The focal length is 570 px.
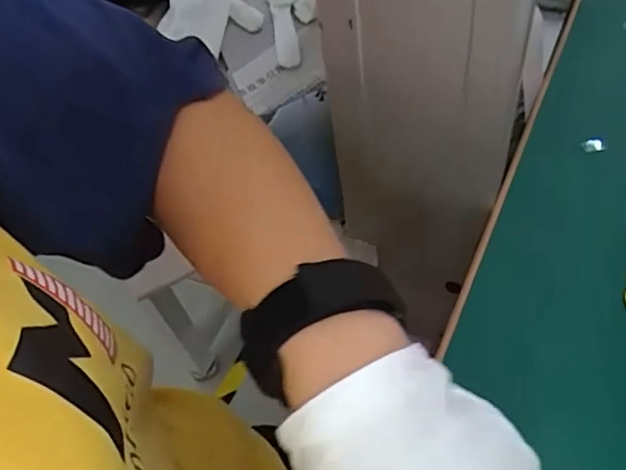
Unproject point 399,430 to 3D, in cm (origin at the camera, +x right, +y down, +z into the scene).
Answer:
(2.8, 6.2, 18.0)

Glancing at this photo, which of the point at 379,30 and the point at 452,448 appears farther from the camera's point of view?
the point at 379,30

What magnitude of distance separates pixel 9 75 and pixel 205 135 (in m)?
0.079

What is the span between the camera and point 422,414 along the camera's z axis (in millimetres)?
185

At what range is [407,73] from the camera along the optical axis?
13.08 inches

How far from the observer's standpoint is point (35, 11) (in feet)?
0.733

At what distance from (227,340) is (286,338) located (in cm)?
96.6

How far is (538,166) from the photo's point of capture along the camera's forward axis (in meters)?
0.384

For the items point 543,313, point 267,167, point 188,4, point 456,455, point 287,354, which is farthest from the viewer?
point 188,4

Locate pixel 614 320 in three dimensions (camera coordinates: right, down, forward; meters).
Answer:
(0.159, 0.045, 0.288)

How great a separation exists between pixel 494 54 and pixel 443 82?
3.8cm

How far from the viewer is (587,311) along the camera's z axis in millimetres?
294

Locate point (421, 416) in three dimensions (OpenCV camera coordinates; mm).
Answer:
(36, 60, 185)

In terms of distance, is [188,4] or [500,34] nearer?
[500,34]

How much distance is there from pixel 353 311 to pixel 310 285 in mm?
18

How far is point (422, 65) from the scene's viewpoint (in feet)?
1.062

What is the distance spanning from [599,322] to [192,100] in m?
0.238

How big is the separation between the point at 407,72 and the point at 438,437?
22.1 cm

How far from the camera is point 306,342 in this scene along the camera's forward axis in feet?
0.664

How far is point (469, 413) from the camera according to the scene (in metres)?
0.194

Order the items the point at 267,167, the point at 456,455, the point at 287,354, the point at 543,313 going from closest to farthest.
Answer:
the point at 456,455, the point at 287,354, the point at 267,167, the point at 543,313

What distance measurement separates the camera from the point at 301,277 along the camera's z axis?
20.9 cm

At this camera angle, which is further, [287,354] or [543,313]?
[543,313]
